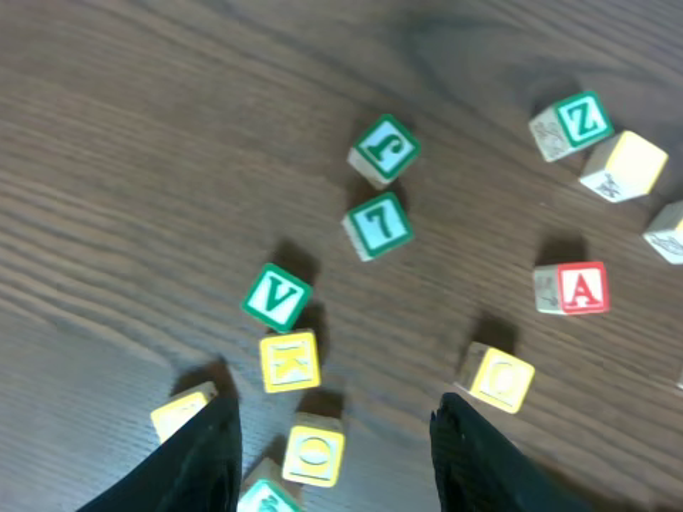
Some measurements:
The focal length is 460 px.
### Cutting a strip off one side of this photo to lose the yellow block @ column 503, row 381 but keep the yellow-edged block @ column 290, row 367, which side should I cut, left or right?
right

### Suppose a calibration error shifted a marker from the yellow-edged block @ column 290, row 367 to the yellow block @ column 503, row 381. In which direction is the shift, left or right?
right

